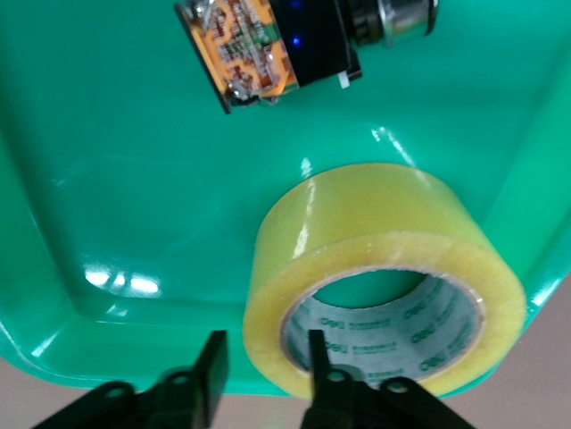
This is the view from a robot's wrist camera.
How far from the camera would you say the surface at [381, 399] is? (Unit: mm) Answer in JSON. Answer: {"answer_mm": 109}
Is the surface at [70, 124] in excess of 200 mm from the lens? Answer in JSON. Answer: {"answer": false}
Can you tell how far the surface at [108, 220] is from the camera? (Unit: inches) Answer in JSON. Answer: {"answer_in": 6.4}
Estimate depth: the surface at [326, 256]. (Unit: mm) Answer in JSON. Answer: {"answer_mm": 118}
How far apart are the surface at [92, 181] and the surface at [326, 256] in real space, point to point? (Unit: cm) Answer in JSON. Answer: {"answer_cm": 10.9}
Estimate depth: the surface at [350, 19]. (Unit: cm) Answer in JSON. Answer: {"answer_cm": 9.4}
